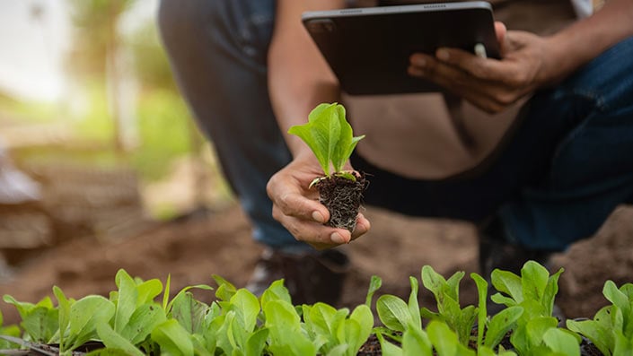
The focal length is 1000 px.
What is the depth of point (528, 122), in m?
1.322
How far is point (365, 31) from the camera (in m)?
1.080
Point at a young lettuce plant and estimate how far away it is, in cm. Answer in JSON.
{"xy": [333, 161], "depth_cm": 88.2}
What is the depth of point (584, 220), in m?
1.326
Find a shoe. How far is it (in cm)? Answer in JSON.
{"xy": [303, 274], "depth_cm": 142.8}
